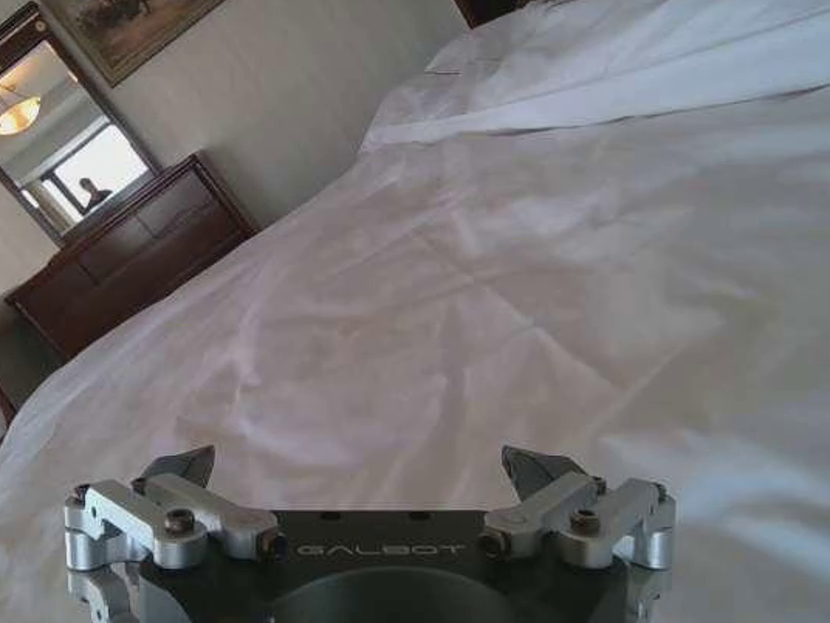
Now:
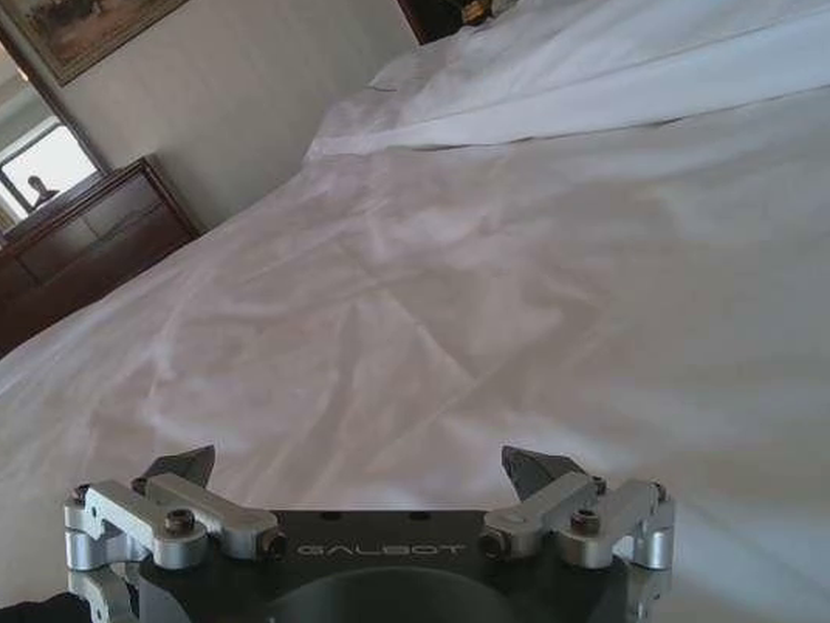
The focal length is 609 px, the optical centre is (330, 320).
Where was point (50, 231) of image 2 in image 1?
[106, 231]
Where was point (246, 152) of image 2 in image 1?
[294, 144]
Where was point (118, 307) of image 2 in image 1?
[185, 307]
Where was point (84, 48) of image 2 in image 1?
[132, 49]
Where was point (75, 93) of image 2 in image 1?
[124, 94]
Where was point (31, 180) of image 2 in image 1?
[83, 182]
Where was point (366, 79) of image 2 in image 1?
[413, 64]
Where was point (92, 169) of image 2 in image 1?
[143, 168]
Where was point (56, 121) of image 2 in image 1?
[106, 122]
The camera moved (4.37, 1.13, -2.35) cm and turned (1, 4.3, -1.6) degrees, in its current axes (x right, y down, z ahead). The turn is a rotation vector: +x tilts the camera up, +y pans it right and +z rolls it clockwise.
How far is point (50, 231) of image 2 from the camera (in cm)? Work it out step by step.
Same point in image 1: (106, 231)
Lens distortion: small
Without the rotation = (106, 231) rotated by (-1, -4.3, 1.6) degrees = (56, 232)
Shift in x = 56 - 50 = 6 px, too small to triangulate
Depth ≈ 282.1 cm
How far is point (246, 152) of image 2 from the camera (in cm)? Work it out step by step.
Same point in image 1: (294, 144)
Lens distortion: small
Without the rotation = (294, 144) rotated by (-1, -4.3, 1.6) degrees = (253, 153)
Shift in x = 253 - 246 = 7 px, too small to triangulate
Depth ≈ 334.1 cm
